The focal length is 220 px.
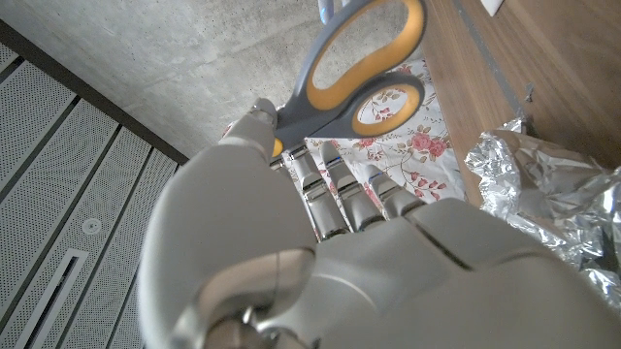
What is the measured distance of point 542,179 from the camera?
174mm

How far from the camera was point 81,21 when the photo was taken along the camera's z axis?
0.861 meters

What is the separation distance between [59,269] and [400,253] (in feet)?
4.761

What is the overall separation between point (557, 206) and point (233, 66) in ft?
3.578

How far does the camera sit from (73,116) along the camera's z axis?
1049 mm

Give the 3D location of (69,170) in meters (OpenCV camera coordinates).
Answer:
(-1.109, -0.040, 1.012)

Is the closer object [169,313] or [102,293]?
[169,313]

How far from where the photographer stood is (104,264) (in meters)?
1.077

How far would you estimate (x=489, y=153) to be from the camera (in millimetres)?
324

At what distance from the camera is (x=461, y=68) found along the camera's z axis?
0.454m

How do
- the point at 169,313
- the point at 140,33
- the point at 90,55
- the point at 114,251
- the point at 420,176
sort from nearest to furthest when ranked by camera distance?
the point at 169,313
the point at 420,176
the point at 140,33
the point at 90,55
the point at 114,251

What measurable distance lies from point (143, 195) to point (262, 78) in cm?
96.3

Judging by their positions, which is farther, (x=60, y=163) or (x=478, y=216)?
(x=60, y=163)

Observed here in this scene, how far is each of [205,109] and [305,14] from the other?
0.717 metres

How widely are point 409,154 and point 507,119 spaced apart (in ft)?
1.033

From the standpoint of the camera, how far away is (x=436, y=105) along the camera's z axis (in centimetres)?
67.1

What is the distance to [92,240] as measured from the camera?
104.9cm

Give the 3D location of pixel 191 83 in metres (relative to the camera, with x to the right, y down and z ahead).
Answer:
(-0.568, -0.438, 1.075)

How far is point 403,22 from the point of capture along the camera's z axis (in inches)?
31.54

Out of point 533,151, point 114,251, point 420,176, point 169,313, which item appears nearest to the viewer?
point 169,313

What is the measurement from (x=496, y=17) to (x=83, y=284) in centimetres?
162.1

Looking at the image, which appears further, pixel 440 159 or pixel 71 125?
pixel 71 125

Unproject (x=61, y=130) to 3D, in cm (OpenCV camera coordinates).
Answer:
(-114.1, -21.1, 100.8)
